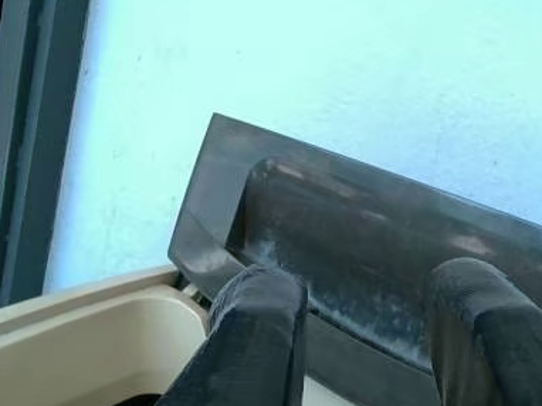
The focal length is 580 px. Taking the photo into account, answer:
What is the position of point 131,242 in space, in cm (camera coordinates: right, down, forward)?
(-17.8, 5.1, 75.4)

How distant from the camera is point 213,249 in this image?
0.45 m

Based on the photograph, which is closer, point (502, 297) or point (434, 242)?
point (502, 297)

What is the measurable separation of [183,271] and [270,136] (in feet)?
0.42

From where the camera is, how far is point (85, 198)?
31.01 inches

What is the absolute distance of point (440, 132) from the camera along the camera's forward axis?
0.55m

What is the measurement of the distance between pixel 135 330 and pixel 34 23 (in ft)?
1.51

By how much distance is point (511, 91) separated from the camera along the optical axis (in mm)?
512

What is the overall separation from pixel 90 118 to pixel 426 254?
0.53 meters

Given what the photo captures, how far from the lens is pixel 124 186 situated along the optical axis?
75.3 centimetres

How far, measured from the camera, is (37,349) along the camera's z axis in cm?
40.8

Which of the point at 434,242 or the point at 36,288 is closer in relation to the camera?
the point at 434,242

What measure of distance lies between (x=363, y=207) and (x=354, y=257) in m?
0.04

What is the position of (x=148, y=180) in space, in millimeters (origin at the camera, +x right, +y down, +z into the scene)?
(-151, -26, 732)

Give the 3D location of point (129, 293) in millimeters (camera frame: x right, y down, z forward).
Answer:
(-113, 73, 470)

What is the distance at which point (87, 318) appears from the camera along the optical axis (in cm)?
43.5

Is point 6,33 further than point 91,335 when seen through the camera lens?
Yes

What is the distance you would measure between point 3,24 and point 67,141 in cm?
15.5

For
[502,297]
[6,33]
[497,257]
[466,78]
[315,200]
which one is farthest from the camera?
[6,33]

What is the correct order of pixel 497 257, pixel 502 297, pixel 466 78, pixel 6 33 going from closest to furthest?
pixel 502 297 → pixel 497 257 → pixel 466 78 → pixel 6 33

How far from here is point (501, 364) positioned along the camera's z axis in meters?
0.06

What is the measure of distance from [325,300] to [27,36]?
0.54 metres

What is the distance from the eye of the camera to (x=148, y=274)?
0.48 metres
